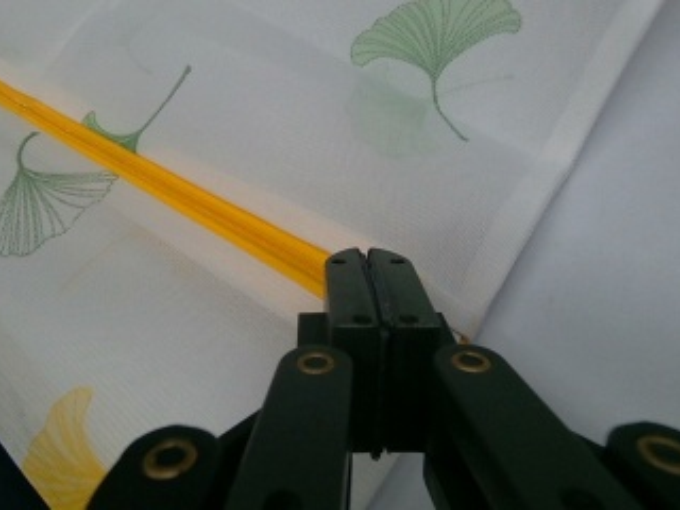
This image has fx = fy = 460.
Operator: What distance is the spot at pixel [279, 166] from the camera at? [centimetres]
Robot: Around 16.6 centimetres.
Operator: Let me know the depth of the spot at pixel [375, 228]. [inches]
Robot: Looks like 5.9 inches.
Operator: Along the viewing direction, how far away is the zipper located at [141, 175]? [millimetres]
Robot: Somewhere near 175 millimetres.
